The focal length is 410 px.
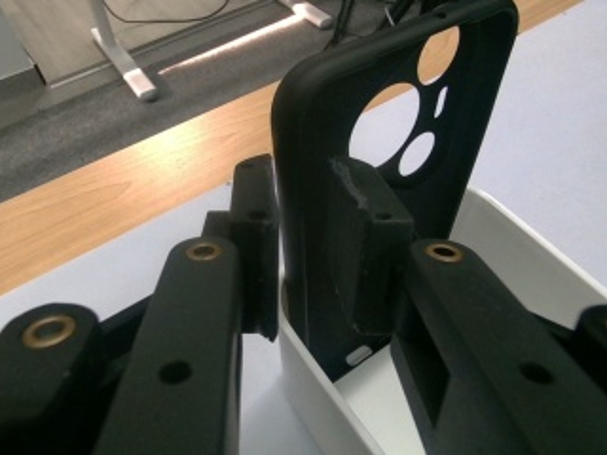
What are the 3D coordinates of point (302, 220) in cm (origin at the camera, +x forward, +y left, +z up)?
(10.6, 0.0, 0.2)

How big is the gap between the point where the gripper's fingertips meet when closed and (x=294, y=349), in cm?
4.5

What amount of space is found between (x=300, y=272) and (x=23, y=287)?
0.661 ft

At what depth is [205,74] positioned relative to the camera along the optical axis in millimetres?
1465

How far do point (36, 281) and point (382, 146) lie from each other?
25.1 centimetres

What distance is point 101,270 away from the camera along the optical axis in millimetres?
242

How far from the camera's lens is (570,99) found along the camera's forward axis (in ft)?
1.166

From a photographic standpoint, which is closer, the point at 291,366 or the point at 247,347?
the point at 291,366

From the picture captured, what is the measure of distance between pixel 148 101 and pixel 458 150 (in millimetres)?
1410

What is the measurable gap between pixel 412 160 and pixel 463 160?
162 mm

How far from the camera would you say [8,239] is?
10.91 inches

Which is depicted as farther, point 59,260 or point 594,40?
point 594,40

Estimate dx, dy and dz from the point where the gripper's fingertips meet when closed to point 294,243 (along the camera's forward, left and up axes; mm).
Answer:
(4, -1, -9)

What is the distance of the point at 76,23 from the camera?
1.611 meters

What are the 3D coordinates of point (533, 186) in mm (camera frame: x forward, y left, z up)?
(296, -159, 28)

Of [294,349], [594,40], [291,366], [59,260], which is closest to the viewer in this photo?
[294,349]

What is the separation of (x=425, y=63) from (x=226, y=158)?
22.9cm

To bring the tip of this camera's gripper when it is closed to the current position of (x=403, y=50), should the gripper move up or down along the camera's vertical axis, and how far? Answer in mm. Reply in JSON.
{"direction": "up", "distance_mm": 40}

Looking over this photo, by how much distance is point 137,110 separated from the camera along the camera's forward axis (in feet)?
4.393

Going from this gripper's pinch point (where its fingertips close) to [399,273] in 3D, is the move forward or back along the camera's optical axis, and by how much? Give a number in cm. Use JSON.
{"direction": "back", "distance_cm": 2.2}

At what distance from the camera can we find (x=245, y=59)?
1526 millimetres

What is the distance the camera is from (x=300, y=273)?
12.2 cm

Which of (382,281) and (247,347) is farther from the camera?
(247,347)

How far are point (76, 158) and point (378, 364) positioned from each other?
1.262 metres

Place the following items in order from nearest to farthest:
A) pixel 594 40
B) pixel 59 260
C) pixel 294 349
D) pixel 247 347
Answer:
pixel 294 349 → pixel 247 347 → pixel 59 260 → pixel 594 40

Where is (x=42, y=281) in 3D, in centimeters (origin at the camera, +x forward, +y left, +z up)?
(23.6, 15.7, -3.3)

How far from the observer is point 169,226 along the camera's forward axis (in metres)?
0.263
